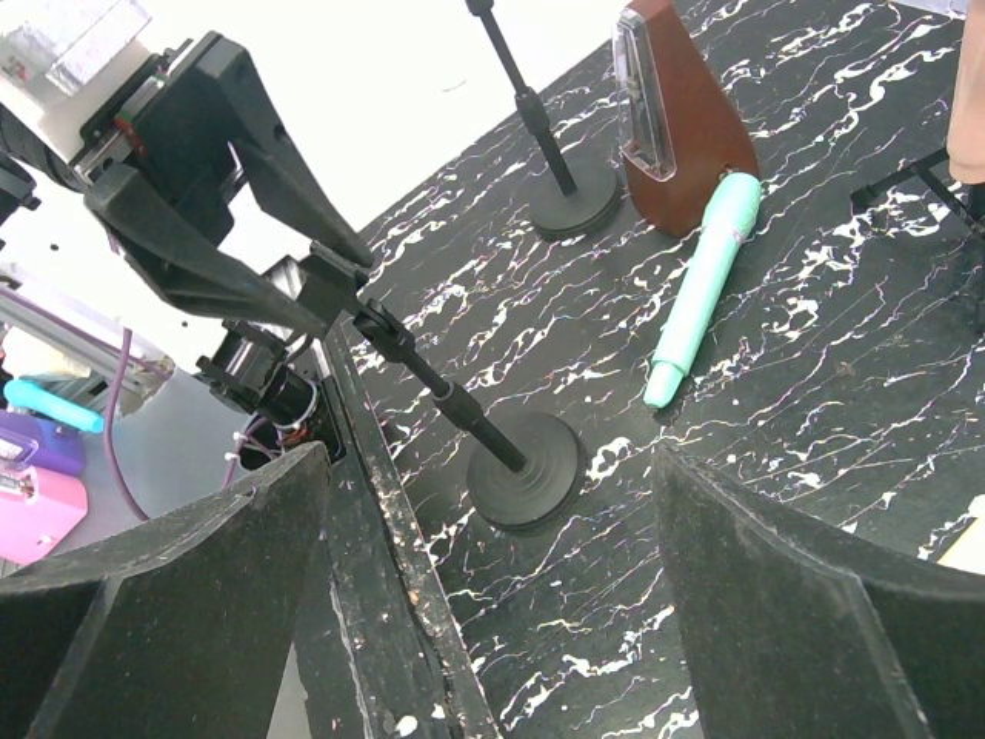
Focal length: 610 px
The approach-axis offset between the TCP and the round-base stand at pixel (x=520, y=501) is 0.17 metres.
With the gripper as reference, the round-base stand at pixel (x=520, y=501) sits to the right.
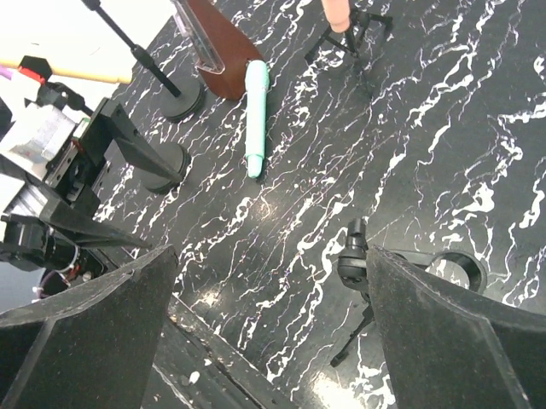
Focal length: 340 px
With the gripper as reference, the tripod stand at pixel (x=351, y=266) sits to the right.
